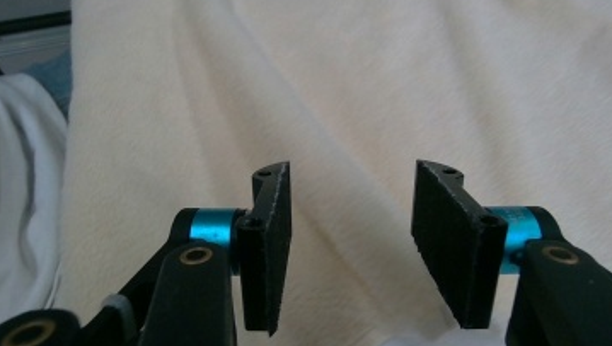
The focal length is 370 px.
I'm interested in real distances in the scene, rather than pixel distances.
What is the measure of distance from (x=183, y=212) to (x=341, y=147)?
0.409 feet

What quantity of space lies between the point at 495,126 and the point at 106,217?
0.677 feet

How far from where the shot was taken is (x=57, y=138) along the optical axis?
0.279 meters

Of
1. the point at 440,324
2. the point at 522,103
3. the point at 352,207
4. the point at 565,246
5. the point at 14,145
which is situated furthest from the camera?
the point at 14,145

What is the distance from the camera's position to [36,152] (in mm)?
263

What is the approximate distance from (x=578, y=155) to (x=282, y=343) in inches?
6.99

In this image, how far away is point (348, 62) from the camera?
0.767 feet

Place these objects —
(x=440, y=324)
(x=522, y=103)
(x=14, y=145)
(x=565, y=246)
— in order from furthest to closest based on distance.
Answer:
(x=14, y=145) > (x=522, y=103) > (x=440, y=324) > (x=565, y=246)

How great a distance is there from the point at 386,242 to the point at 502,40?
0.172 metres

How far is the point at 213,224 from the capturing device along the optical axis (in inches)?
3.12

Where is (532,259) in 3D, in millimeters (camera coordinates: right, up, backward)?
(40, -15, -64)

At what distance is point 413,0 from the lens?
26.9 cm

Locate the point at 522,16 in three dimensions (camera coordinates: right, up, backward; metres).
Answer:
(0.153, 0.111, -0.258)

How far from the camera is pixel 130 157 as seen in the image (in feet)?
0.640

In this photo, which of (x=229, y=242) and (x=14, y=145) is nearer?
(x=229, y=242)

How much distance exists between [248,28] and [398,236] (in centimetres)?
17.4

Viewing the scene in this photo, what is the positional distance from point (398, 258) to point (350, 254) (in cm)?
2.1

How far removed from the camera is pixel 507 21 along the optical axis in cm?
25.5

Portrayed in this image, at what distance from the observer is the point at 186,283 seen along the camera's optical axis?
0.060 m

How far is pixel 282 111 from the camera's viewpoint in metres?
0.209

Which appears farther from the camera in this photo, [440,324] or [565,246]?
[440,324]

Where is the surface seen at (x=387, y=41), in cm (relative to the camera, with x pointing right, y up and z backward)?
(5.4, 8.7, -24.4)

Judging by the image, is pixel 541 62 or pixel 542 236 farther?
pixel 541 62
